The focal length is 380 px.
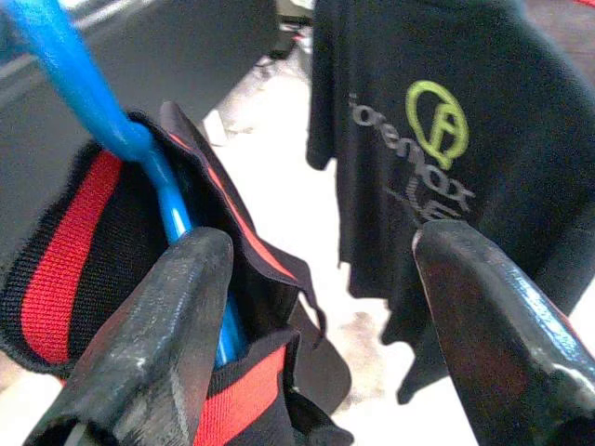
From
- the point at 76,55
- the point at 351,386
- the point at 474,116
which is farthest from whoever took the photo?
the point at 351,386

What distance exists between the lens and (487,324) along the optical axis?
0.221ft

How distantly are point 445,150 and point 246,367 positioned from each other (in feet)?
0.974

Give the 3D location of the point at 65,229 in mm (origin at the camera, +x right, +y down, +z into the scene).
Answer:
(-62, 1, 97)

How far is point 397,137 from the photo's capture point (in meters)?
0.399

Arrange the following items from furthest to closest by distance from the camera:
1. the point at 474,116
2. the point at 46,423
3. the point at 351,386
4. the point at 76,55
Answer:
1. the point at 351,386
2. the point at 474,116
3. the point at 76,55
4. the point at 46,423

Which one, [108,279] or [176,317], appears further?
[108,279]

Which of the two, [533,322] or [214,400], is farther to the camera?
[214,400]

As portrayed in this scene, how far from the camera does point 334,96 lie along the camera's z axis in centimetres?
50.2

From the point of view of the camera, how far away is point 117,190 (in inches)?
4.37

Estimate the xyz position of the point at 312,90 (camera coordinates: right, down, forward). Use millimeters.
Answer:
(16, -184, 520)

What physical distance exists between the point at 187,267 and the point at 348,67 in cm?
40.7

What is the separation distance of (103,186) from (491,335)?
10.4cm

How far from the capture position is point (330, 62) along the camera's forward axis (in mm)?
472

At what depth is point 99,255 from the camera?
0.105 metres

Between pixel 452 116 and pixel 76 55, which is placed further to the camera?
pixel 452 116

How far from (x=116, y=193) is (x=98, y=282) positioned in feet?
0.086

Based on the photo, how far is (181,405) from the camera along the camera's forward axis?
0.064 m

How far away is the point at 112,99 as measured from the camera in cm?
9.4

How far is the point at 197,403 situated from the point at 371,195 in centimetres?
46.4

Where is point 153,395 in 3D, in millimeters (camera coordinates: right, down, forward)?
(-22, 26, 57)

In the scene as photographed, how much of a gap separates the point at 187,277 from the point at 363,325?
83.0 cm

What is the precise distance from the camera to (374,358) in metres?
0.808
